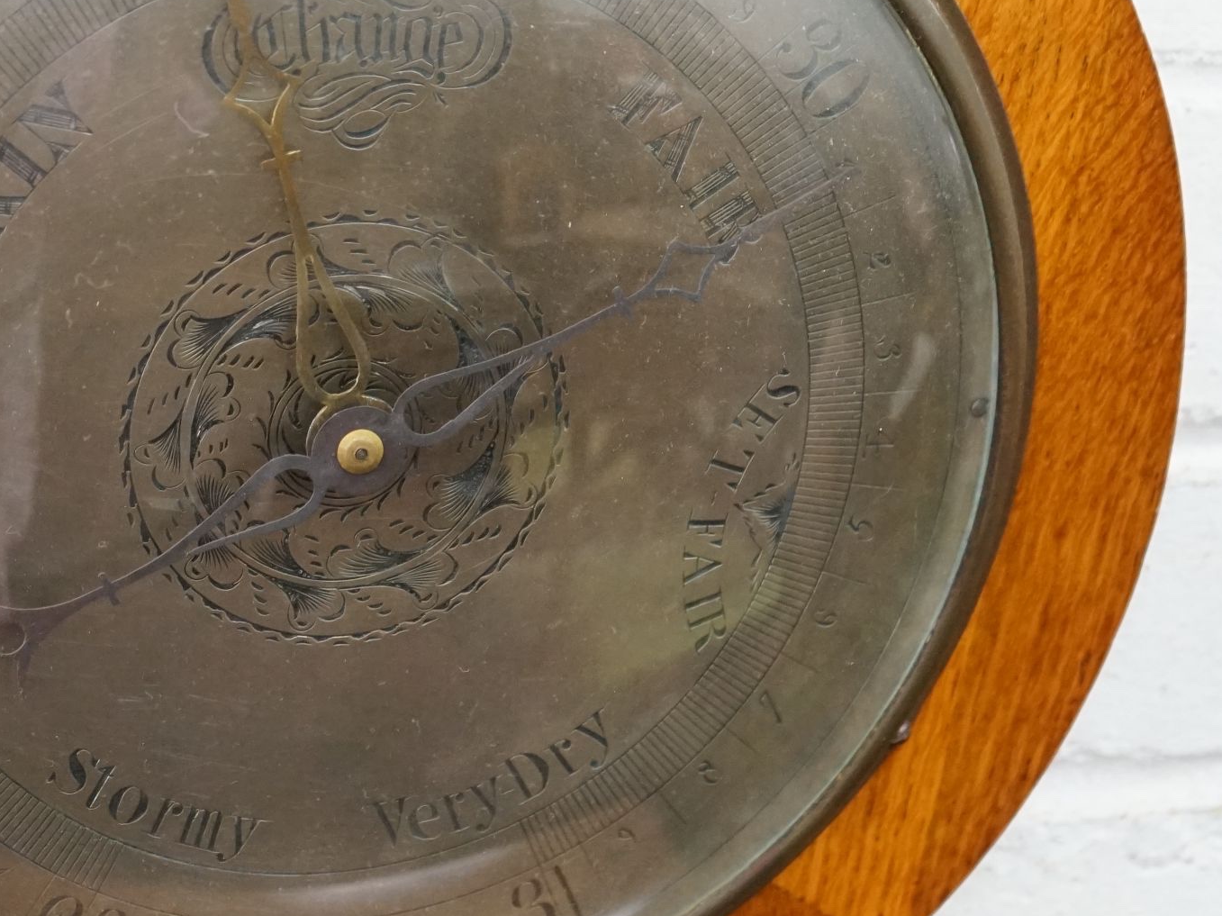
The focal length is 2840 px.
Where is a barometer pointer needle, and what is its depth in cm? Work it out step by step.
Pixel: (403, 426)
Endpoints: (14, 652), (833, 183)
Size in pixels = √((833 − 14)² + (652 − 183)²) = 944 px
Physical size ≈ 16.7 cm
Distance from the camera = focal length × physical size / size in pixels = 2840 × 16.7 / 944 = 50.2 cm
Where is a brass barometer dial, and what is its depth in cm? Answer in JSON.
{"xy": [312, 372], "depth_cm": 50.1}
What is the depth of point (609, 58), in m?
0.496
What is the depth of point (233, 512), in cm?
50.5
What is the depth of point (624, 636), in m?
0.524
